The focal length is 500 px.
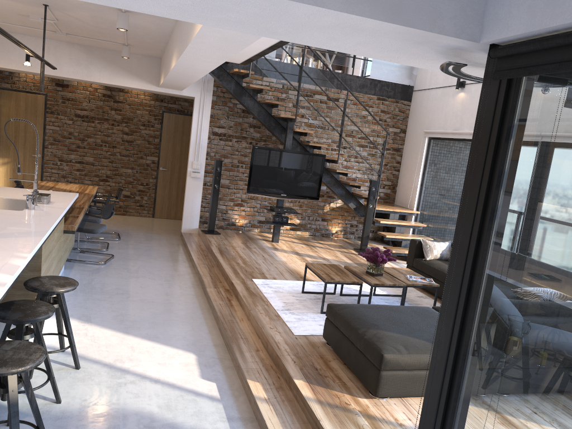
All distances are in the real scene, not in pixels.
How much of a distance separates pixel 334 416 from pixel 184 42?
2992 millimetres

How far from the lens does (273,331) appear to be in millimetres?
4286

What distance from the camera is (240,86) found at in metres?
7.79

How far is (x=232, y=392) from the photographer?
3.57 meters

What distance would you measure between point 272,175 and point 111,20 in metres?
3.23

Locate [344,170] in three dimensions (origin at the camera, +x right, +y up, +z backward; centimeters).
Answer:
(97, 85, -818)

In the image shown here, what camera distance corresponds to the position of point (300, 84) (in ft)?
24.6

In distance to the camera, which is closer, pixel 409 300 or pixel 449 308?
pixel 449 308

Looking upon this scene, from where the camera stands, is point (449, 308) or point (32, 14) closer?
point (449, 308)

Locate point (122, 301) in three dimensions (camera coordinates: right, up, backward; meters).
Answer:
(-1.69, -0.82, -5.10)

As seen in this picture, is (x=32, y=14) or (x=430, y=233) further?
(x=430, y=233)

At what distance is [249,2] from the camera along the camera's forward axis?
5.40 feet

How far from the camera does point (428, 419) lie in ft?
6.93

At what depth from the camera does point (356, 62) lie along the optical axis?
8.85m

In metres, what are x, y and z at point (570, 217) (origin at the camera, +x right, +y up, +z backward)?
(0.90, 0.02, -1.56)

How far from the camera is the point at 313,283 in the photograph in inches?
234

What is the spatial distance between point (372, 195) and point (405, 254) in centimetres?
109

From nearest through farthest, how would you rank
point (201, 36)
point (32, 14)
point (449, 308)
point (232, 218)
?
point (449, 308), point (201, 36), point (32, 14), point (232, 218)

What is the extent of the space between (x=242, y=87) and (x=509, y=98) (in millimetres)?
6371

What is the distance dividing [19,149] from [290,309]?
6.77 m

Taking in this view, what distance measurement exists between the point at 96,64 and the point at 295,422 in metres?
6.47

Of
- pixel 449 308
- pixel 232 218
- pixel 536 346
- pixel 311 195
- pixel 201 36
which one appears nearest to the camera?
pixel 536 346

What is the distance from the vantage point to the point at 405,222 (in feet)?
27.6
